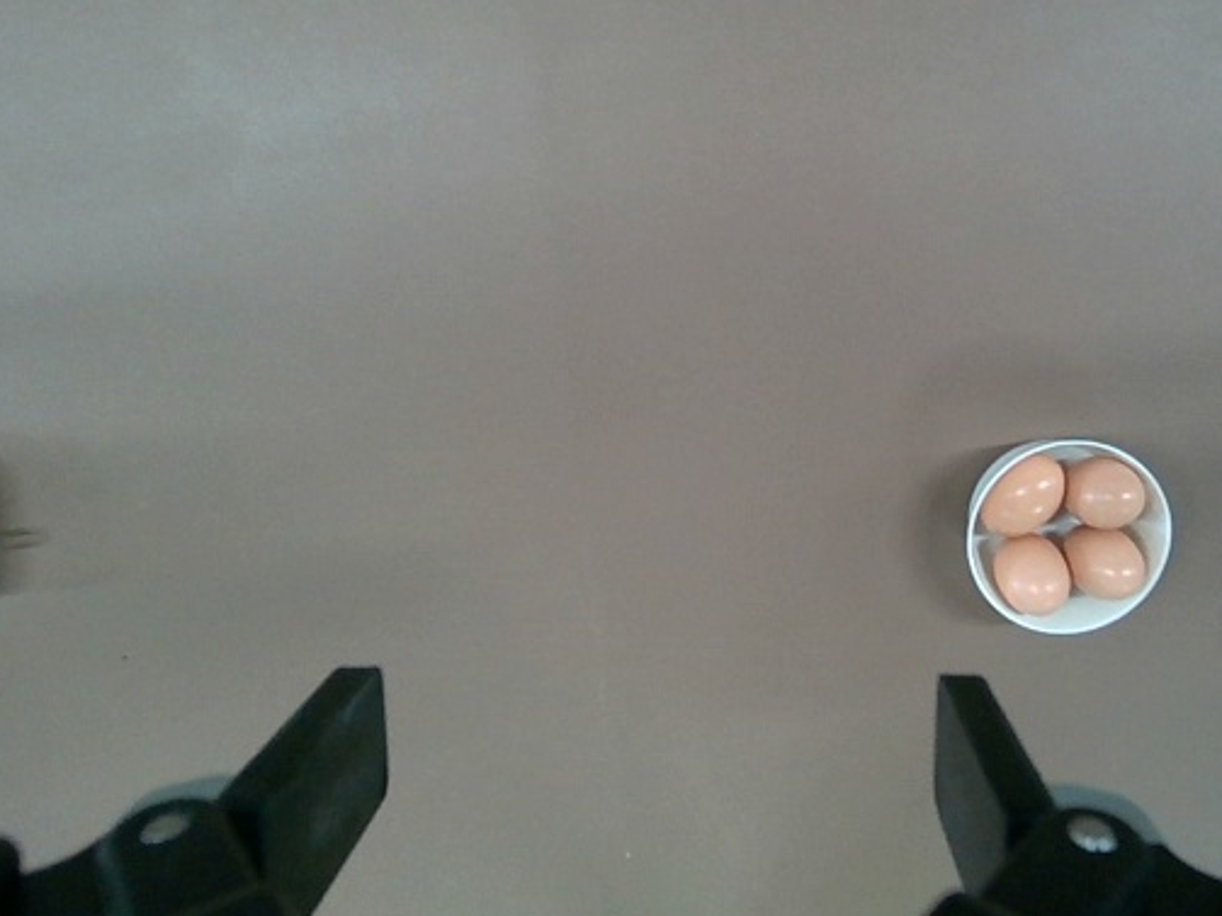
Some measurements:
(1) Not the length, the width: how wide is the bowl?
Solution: About 115 millimeters
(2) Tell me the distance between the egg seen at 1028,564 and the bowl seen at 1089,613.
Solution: About 55 millimeters
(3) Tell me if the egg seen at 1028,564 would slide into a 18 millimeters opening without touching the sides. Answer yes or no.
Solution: No
